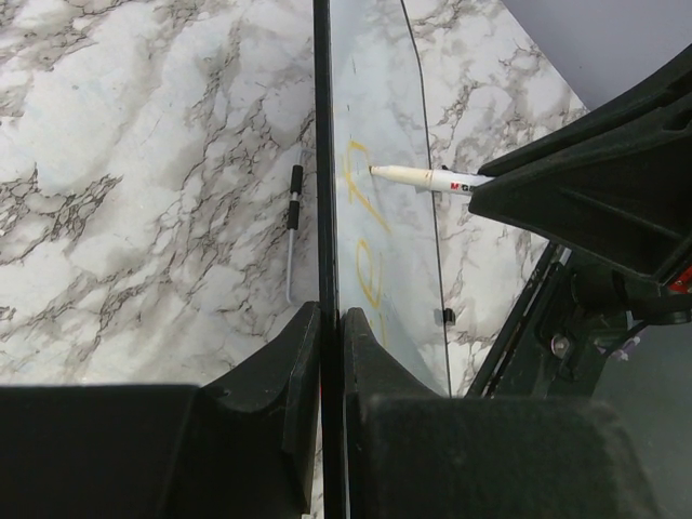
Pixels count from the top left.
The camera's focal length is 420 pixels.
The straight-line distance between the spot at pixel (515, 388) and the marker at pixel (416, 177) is 0.358 meters.
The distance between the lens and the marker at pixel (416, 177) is 0.202 meters.
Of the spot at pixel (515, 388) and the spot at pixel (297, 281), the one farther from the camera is the spot at pixel (515, 388).
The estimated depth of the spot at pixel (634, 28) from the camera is 0.564 meters.
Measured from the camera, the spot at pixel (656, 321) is 0.444 meters away.
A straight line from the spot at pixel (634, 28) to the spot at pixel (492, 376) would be 0.506 meters long.
